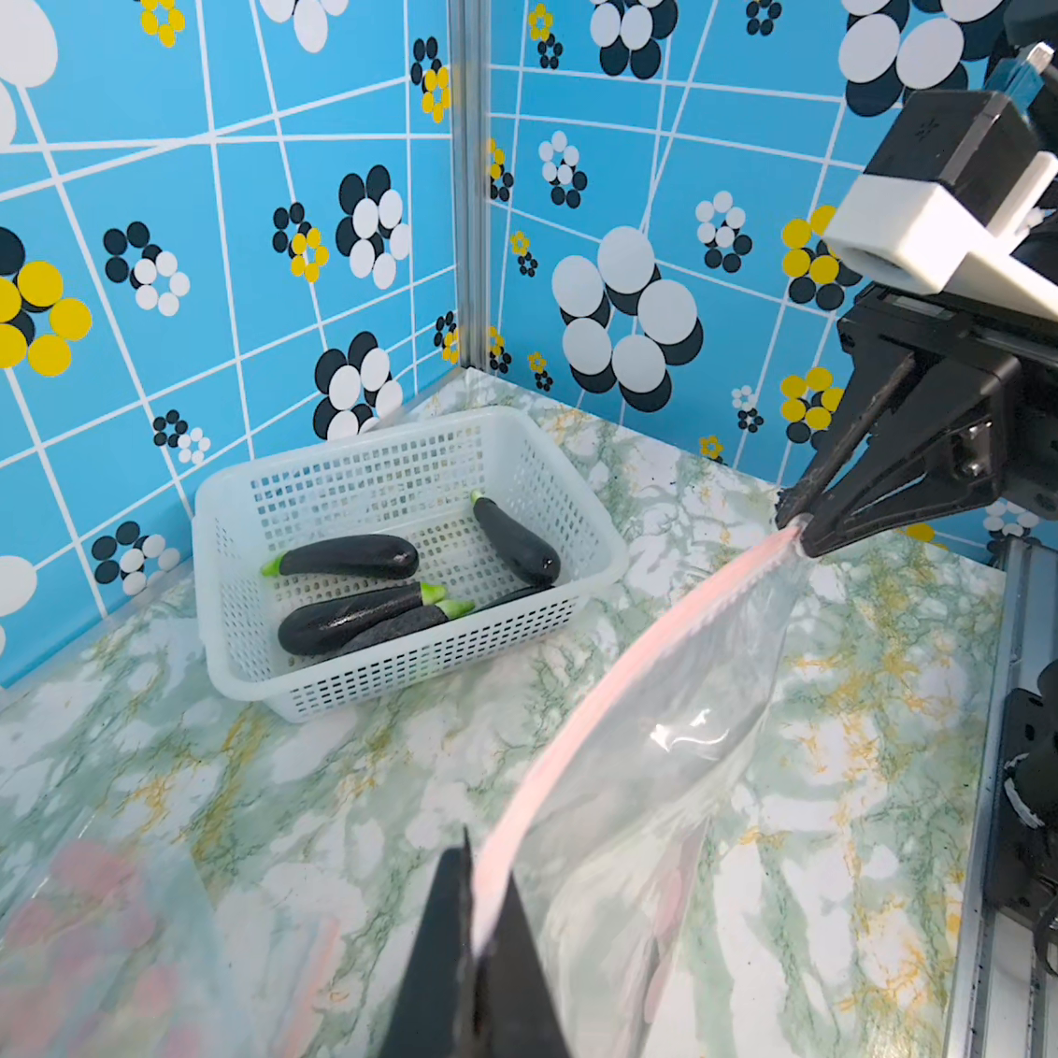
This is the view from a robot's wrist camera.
Prompt: Does a 50 centimetres opening suffice to grasp the white basket at pixel <391, 480> across its width?
Response: yep

Prompt: Tell me how far into the scene the white basket at pixel <391, 480> sits, measured from the camera.
Response: 69.0 centimetres

Prompt: Can u tell how long the white basket at pixel <391, 480> is
Response: 35.9 centimetres

